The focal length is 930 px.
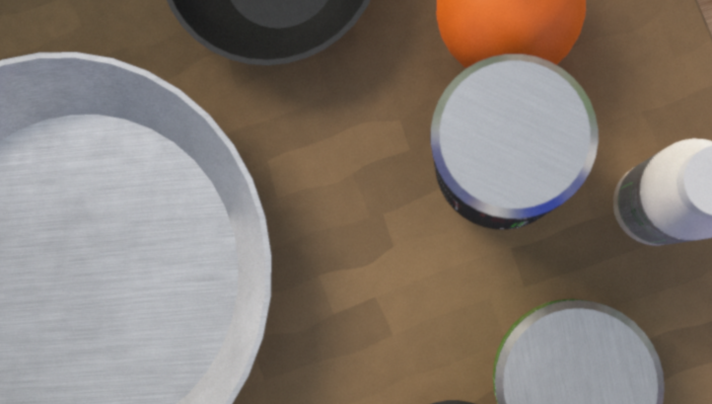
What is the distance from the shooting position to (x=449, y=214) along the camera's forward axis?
20.44 inches

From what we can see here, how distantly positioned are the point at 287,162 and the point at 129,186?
0.092 m

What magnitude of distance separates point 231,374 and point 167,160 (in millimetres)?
130

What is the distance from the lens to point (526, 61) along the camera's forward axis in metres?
0.411

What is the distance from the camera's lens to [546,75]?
41.0 cm

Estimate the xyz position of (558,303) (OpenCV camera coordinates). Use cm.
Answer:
(10.4, 5.2, 47.8)

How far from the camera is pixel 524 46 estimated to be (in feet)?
1.510

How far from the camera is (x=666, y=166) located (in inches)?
16.27

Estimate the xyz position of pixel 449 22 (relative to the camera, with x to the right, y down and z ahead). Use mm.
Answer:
(48, -92, 473)

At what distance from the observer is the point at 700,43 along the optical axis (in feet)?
1.681

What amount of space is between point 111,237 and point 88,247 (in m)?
0.015

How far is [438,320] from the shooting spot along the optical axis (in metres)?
0.515

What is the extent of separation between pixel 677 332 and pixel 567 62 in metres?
0.159

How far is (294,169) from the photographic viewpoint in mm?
530

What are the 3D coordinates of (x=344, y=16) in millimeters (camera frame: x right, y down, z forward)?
(-6, -103, 516)

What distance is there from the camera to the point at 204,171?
530 mm

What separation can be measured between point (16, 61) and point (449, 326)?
27.7 centimetres

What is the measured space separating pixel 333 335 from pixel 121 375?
0.122 meters
